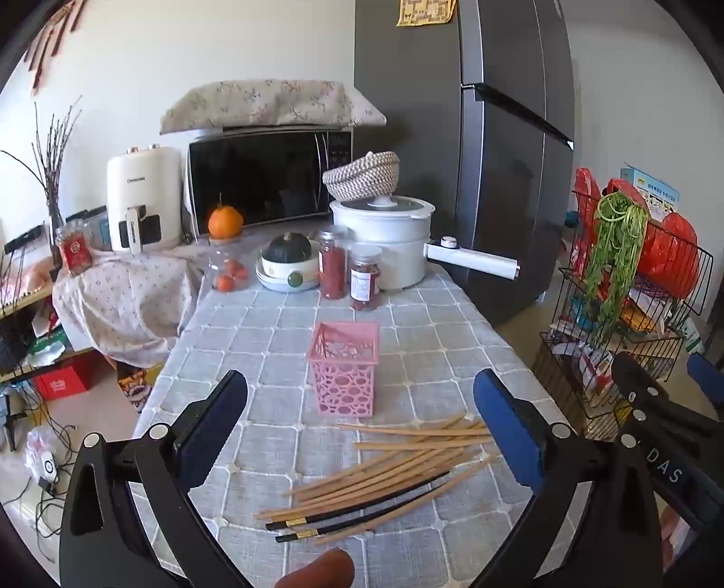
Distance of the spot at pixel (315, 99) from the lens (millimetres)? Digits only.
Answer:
586
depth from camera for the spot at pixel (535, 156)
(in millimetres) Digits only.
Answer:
712
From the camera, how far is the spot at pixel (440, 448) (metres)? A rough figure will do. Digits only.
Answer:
0.28
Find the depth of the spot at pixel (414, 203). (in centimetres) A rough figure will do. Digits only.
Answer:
62
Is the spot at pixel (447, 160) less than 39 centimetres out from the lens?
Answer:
Nope
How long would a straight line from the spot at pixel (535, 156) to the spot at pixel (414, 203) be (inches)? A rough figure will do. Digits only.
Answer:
21
